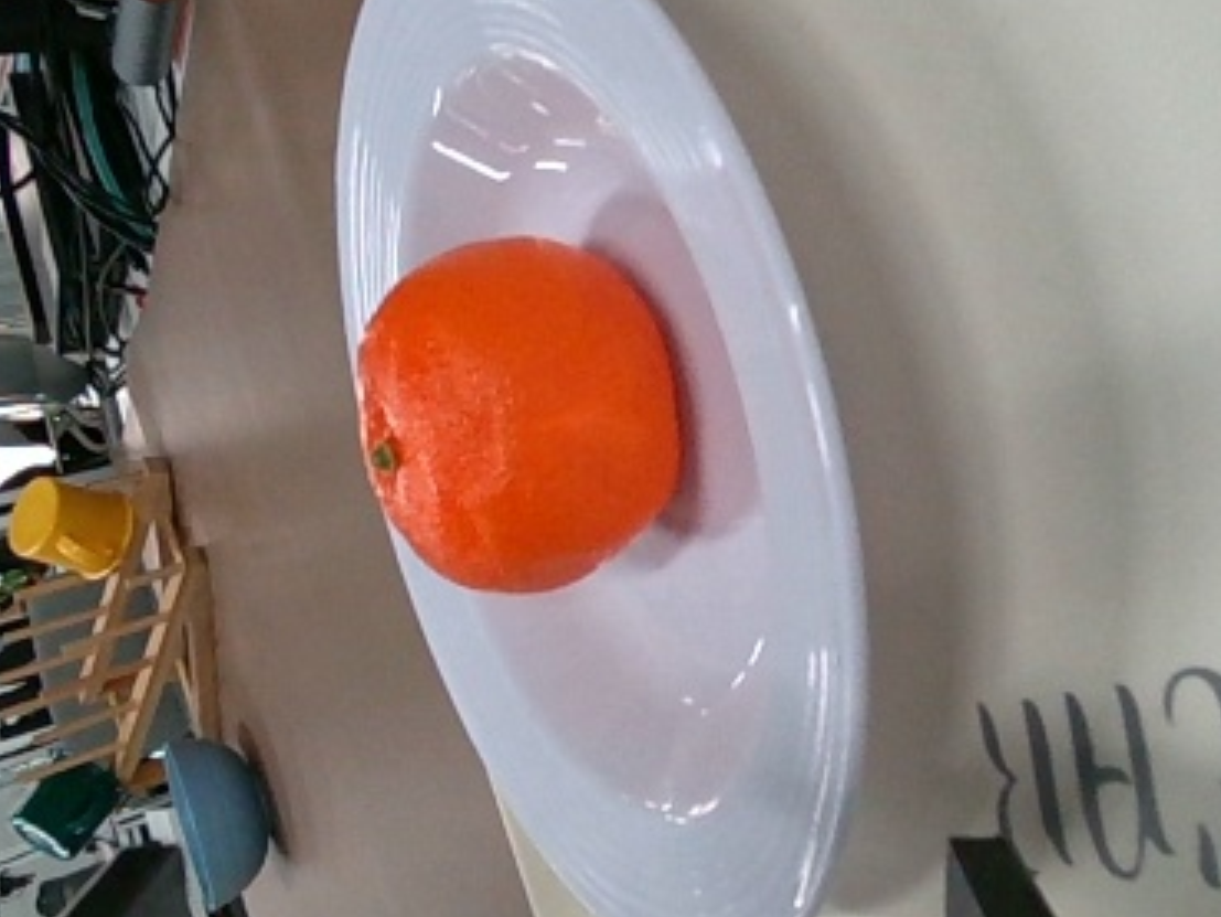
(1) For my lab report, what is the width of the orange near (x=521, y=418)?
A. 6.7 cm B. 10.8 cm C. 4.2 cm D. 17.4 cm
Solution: A.
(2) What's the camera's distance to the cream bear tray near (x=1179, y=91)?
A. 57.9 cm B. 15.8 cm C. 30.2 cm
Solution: B.
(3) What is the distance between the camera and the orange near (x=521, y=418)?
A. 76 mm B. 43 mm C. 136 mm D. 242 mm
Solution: D.
